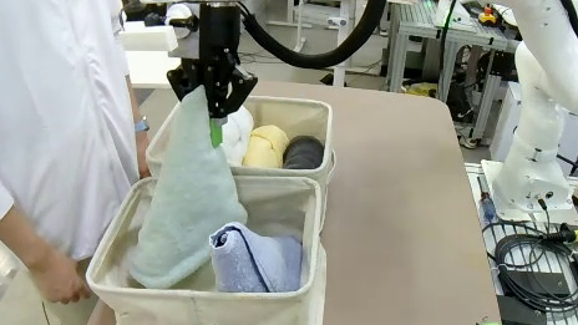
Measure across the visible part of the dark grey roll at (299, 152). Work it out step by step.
Physical span ≈ 6.9 cm
Endpoints: (284, 152), (324, 152)
Span in the image = 324 - 284 = 40 px
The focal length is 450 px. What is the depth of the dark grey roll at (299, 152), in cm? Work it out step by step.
Depth = focal length × physical span / span in the image = 450 × 6.9 / 40 = 77.6 cm
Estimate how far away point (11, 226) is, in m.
0.605
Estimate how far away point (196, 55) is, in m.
0.475
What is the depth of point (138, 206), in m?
0.635
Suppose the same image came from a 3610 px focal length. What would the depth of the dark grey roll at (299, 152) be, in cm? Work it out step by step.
Depth = focal length × physical span / span in the image = 3610 × 6.9 / 40 = 622.7 cm
